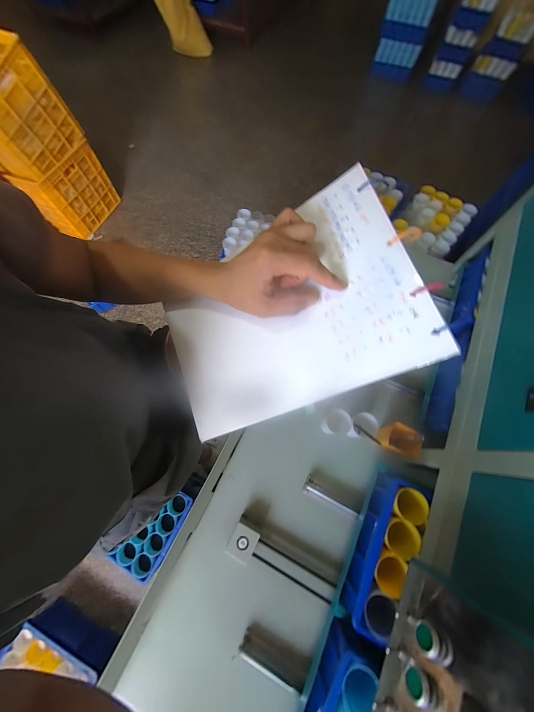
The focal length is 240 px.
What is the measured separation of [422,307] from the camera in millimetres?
215

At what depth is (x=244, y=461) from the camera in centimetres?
67.0

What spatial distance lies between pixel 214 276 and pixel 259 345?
9.0 centimetres

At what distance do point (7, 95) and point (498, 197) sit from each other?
79.96 inches

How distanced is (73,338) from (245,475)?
0.572 metres

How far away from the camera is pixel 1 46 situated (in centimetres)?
106.6

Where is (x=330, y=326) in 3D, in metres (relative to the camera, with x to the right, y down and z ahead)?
(0.067, -0.031, 0.253)

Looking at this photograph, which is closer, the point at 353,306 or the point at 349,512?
the point at 353,306

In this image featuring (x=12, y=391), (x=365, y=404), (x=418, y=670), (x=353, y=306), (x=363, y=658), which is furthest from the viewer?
(x=365, y=404)

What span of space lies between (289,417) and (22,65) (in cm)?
195.8

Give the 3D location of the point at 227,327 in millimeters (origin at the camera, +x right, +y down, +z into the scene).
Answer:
(-50, -36, 303)

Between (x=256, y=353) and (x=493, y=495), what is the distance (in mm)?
412

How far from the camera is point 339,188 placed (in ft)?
0.815

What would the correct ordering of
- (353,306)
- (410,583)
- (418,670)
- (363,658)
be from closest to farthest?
(353,306) → (418,670) → (410,583) → (363,658)

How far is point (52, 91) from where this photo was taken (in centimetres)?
117.7

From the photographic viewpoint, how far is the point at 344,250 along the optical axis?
248 mm

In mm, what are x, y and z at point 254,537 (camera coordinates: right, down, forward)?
(-29, 428, 566)

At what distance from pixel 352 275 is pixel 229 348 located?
0.163 meters

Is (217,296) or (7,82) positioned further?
(7,82)

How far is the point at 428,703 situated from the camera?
0.261m

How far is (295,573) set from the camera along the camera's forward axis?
55.9 cm

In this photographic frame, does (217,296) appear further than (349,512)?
No

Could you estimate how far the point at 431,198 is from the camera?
3.342 ft
